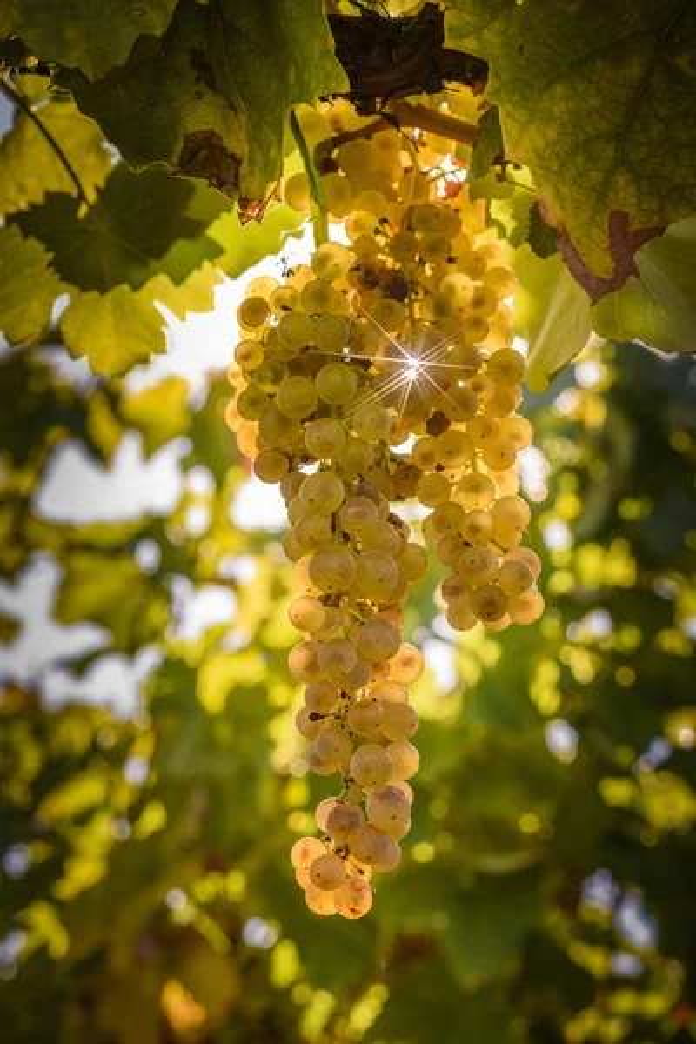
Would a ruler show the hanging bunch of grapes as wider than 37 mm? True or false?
True.
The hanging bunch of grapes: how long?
250 mm end to end.
